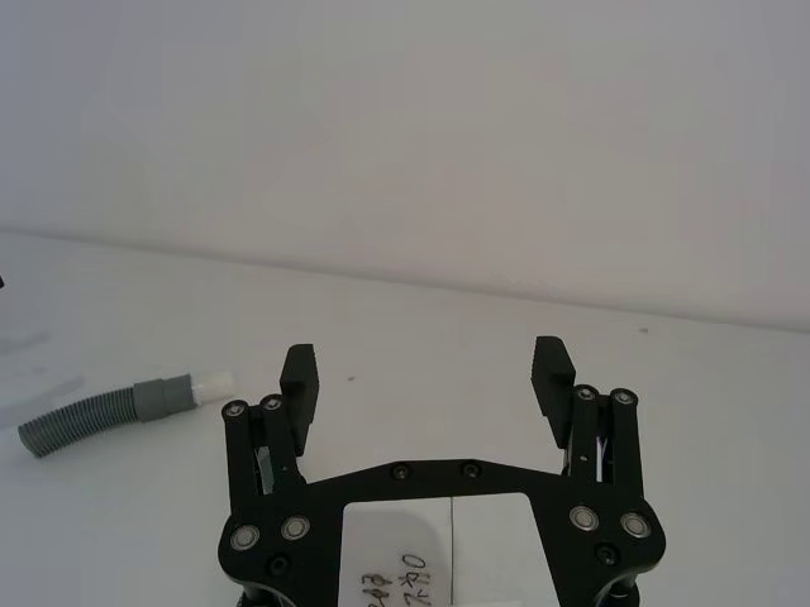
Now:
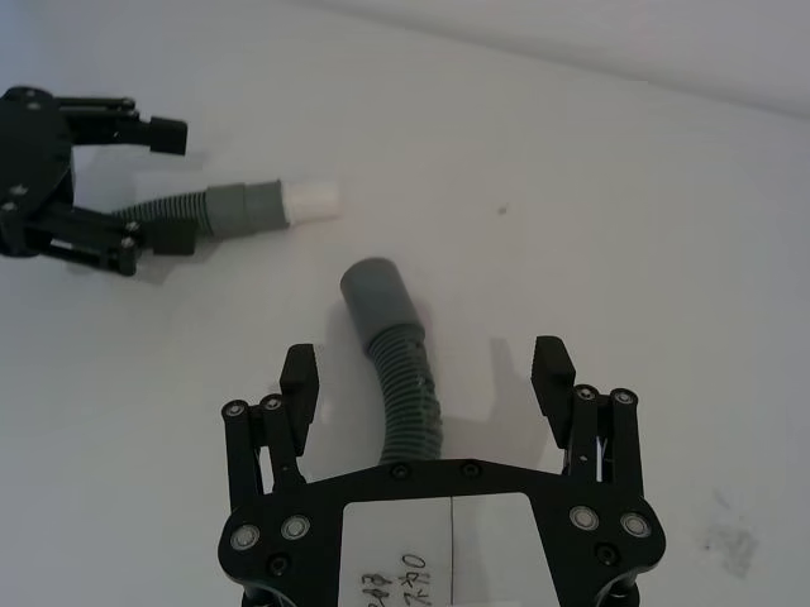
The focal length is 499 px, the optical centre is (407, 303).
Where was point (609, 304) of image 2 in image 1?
[429, 413]
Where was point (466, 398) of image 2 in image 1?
hidden
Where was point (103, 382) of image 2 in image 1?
[47, 513]
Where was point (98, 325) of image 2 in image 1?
[42, 472]
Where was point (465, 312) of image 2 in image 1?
[332, 430]
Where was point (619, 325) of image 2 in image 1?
[436, 426]
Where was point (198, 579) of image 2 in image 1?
out of view
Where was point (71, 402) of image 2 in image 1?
[17, 533]
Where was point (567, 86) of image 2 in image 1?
[398, 281]
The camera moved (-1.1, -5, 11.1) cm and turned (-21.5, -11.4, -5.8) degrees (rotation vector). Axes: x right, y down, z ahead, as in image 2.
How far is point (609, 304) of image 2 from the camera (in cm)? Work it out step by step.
Same point in image 1: (429, 413)
Lens distortion: small
Without the rotation = (429, 413) rotated by (21.5, 11.4, 5.8) degrees = (529, 230)
Disparity in x = 529 - 609 = -80 px
Pixels from centre = 529 - 407 = 122 px
Depth = (focal length * move right - pixels from centre * move ahead) / disparity = (499 * (-1.1) - 122 * 11.1) / (-80) = (-548.9 - 1354.2) / (-80) = -1903.1 / (-80) = 23.8 cm
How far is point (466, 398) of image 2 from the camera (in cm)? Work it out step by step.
Same point in image 1: hidden, so can't triangulate
Depth by eye ~ 20.8 cm
